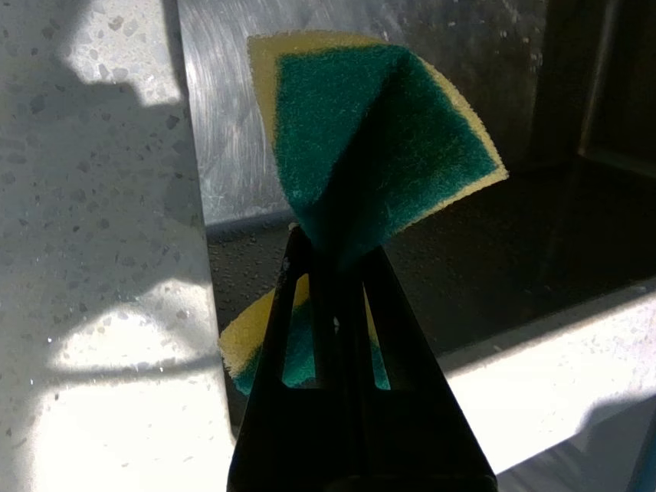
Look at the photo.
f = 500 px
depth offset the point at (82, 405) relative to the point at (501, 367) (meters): -0.114
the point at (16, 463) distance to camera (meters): 0.159
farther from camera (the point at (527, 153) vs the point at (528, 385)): point at (527, 153)
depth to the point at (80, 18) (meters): 0.127
